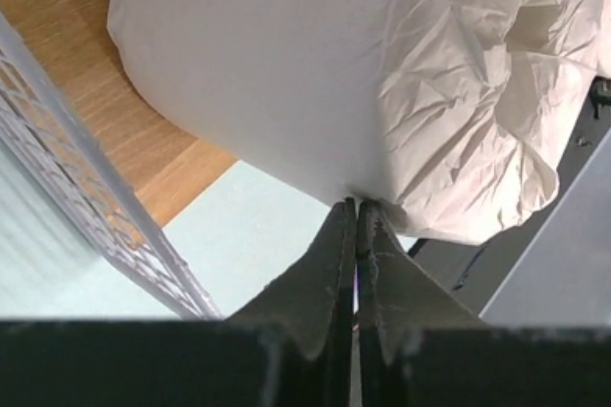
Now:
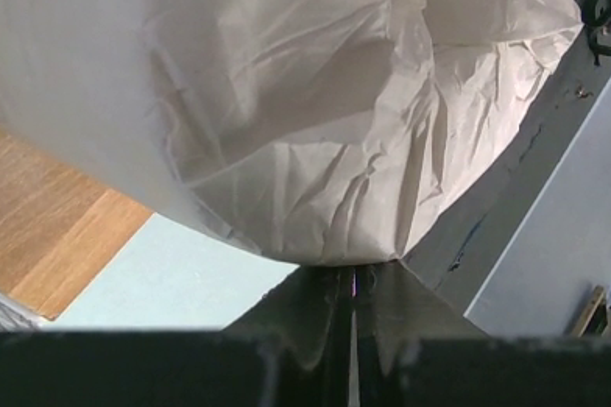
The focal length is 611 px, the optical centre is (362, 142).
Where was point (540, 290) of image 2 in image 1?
hidden
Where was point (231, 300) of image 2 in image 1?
[271, 271]
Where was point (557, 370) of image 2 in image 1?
on the gripper
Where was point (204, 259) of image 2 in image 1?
[256, 227]
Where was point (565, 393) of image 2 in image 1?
on the gripper
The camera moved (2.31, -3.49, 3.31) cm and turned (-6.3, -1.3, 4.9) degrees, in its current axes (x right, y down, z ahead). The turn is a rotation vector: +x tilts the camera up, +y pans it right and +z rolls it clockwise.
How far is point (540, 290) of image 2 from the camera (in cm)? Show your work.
Match in image 1: hidden, so can't triangulate
Depth ≈ 55.5 cm
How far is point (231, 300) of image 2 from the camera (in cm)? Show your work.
Match in image 1: (271, 271)
Lens distortion: small
Without the rotation = (271, 271) rotated by (6.3, 1.3, -4.9) degrees = (295, 208)
Disparity in y = 208 − 300 = -92 px
Pixels from centre = 208 − 142 = 66 px
Depth = (focal length × move down − pixels from centre × move ahead) ÷ disparity = (611 × (-3.49) − 66 × 3.31) ÷ (-92) = (-2132.39 − 218.46) ÷ (-92) = -2350.85 ÷ (-92) = 25.6 cm
